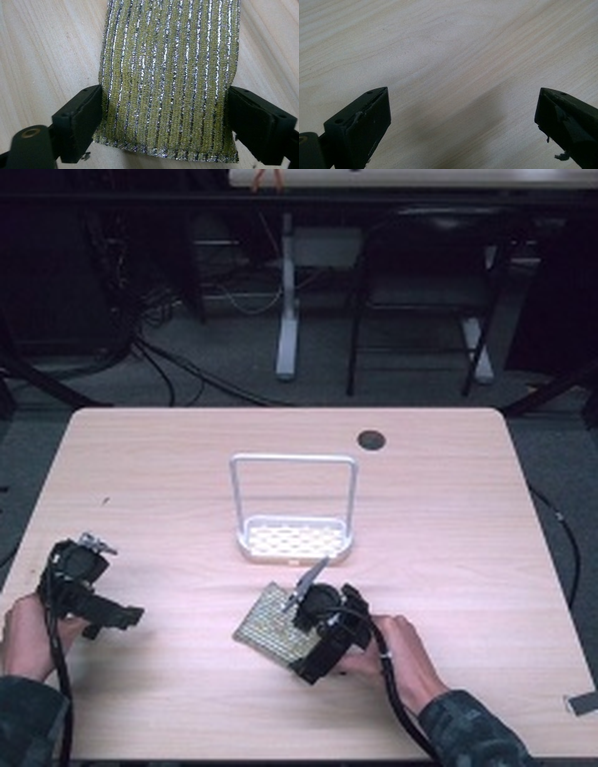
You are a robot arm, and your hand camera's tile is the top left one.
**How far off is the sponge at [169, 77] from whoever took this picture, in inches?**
3.5

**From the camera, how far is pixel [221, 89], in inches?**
3.4

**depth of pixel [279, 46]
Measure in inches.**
4.3

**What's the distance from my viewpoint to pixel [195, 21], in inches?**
3.6

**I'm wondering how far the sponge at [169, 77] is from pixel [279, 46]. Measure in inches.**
3.5

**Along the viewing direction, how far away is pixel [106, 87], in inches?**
3.6

